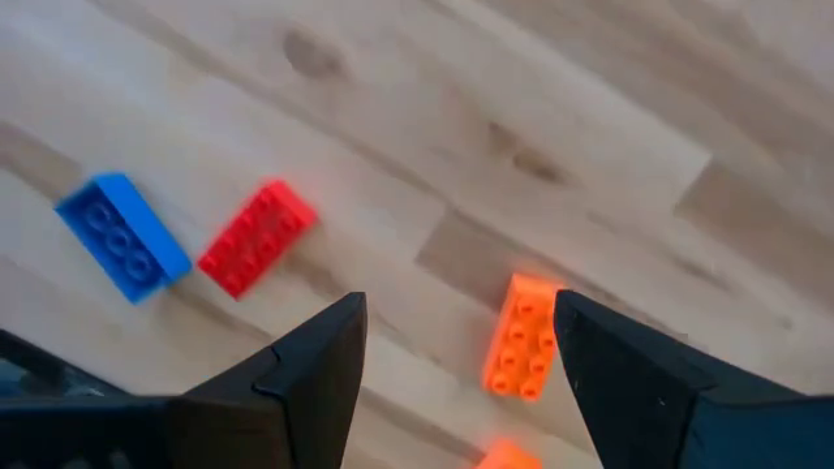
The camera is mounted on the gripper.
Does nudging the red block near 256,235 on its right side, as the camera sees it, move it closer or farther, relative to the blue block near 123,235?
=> closer
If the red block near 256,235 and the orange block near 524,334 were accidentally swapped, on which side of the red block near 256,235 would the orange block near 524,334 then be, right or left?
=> left
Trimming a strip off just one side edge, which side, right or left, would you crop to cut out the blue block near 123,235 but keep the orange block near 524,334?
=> left
